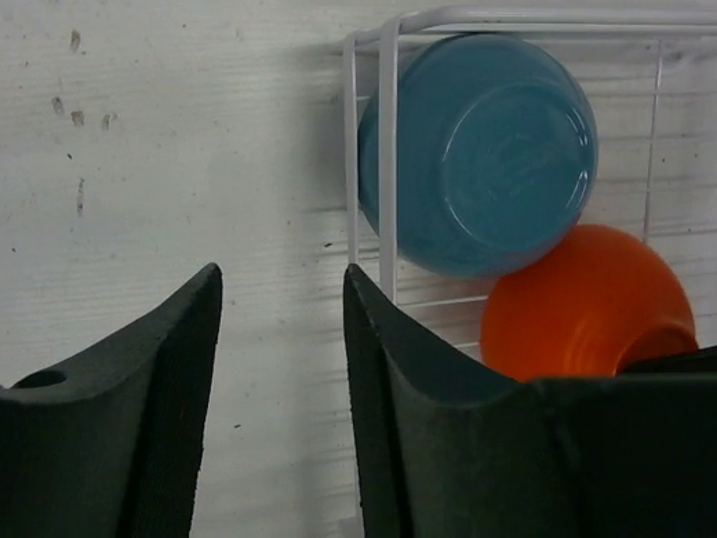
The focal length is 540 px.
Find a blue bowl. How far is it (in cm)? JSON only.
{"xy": [495, 123], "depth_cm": 21.9}
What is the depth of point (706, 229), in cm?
35.6
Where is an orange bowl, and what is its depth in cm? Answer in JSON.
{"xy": [599, 306], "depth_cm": 24.0}
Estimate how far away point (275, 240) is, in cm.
30.4
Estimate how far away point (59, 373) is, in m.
0.079
